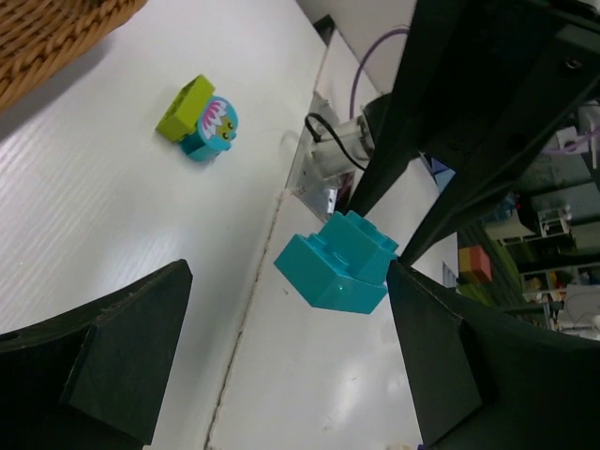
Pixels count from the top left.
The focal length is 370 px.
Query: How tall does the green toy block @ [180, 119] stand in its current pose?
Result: 31 mm
